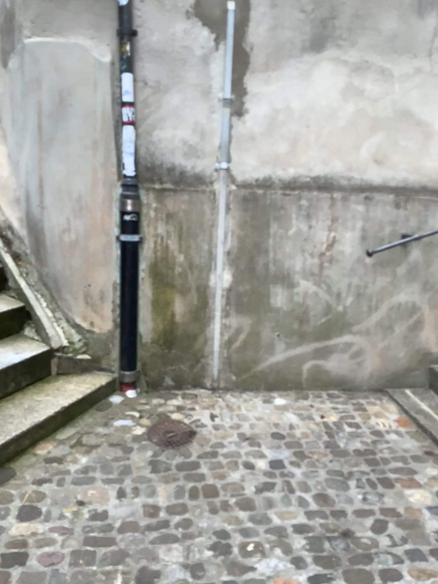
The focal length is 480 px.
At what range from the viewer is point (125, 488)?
2.15 m

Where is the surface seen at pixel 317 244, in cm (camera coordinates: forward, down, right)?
(304, -26, 63)

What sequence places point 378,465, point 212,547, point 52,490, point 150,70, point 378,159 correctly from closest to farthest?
1. point 212,547
2. point 52,490
3. point 378,465
4. point 150,70
5. point 378,159

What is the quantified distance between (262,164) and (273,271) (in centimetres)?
67

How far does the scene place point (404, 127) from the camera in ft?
9.94

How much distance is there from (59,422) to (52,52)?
207 cm

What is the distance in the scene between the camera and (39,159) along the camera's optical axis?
9.32 ft

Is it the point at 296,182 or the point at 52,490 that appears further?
the point at 296,182

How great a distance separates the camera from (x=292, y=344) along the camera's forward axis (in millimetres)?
3121

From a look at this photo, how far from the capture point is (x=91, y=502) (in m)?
2.05

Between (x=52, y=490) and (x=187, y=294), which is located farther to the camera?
(x=187, y=294)

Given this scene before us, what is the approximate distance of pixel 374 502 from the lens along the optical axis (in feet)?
7.17

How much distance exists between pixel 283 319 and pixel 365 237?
0.74 m

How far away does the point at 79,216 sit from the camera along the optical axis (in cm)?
286

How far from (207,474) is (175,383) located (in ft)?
2.78

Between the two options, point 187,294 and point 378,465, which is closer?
point 378,465

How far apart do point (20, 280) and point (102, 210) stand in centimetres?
77

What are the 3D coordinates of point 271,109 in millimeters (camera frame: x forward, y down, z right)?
(2904, -1066, 323)

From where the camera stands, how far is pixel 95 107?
2758 mm

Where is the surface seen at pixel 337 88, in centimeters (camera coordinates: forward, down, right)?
(294, -120, 73)

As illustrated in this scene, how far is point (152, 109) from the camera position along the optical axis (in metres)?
2.84

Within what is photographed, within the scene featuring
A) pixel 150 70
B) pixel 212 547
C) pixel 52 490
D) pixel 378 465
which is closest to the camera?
pixel 212 547

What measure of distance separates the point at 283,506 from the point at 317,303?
1353mm
